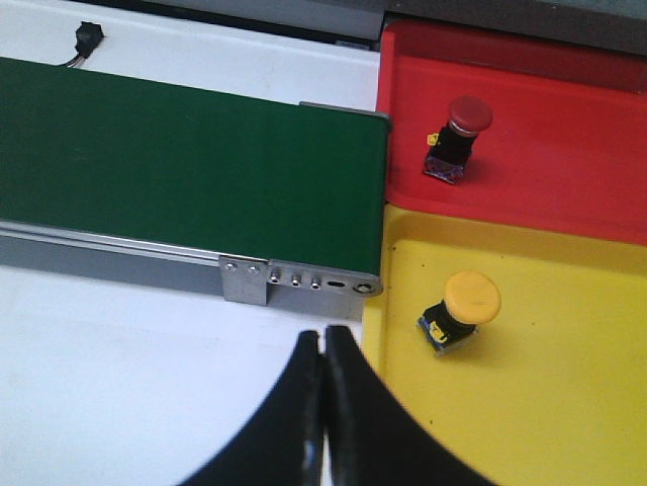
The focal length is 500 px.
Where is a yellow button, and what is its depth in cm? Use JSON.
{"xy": [472, 298], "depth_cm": 32.8}
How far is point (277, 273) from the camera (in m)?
0.341
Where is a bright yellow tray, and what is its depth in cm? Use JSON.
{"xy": [540, 402], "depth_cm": 37.0}
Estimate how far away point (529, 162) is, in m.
0.495
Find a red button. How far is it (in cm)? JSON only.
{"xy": [470, 113], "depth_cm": 41.4}
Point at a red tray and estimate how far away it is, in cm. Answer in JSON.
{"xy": [558, 164], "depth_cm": 49.7}
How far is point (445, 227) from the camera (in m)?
0.422
